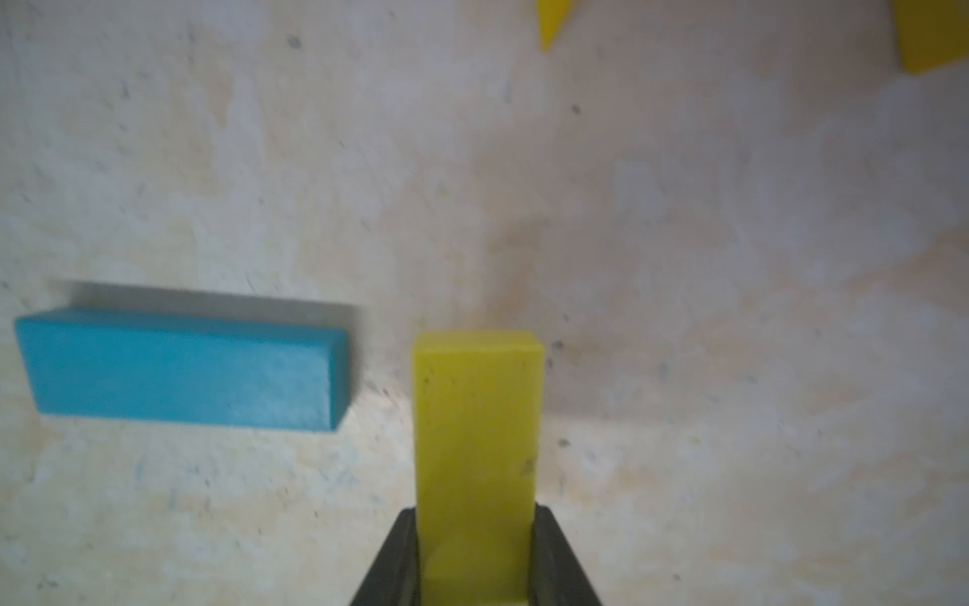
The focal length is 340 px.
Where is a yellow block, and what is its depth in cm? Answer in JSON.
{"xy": [489, 474], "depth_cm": 7.6}
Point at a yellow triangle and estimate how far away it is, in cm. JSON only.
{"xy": [550, 23], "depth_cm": 9.1}
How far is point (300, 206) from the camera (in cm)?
10.1
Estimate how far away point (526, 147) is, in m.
0.10
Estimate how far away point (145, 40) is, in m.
0.09
